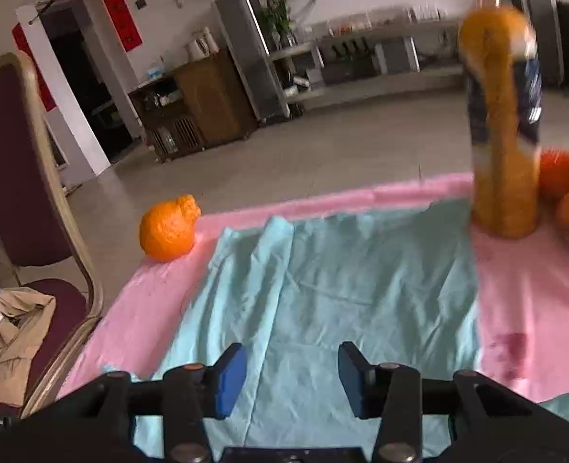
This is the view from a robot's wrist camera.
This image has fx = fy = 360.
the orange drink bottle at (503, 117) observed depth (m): 0.29
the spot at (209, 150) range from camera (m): 2.47
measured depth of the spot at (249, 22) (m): 1.96
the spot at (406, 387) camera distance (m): 0.08
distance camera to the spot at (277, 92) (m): 2.22
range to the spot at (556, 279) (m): 0.29
